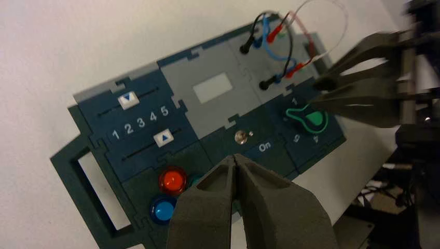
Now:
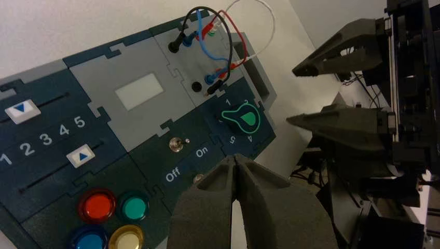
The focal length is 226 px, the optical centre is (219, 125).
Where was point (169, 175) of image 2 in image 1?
hidden
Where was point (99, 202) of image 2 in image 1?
[174, 177]
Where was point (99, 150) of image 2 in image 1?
[177, 134]
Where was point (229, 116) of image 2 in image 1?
[294, 115]
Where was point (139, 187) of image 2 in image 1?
[206, 170]
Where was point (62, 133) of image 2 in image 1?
[151, 118]
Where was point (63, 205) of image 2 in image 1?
[149, 175]
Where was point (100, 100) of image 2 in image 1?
[180, 94]
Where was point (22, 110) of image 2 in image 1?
[128, 99]
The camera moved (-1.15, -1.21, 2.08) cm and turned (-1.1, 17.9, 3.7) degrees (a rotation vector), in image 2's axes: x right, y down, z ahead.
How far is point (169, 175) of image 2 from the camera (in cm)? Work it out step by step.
Match in image 1: hidden, so can't triangulate
Estimated depth ≈ 25.6 cm
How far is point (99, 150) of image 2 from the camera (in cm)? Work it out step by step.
Match in image 1: (177, 134)
Lens distortion: small
Corrected for the turn = (177, 134) rotated by (1.1, -17.9, -3.7) degrees = (97, 136)
Parallax in y = 136 - 150 = -14 px
Pixels from centre = 136 - 125 = 11 px
Depth = (focal length × move down - pixels from centre × move ahead) / parallax = (226 × (-1.21) - 11 × 2.08) / (-14) = (-273.46 - 22.88) / (-14) = -296.34 / (-14) = 21.2 cm
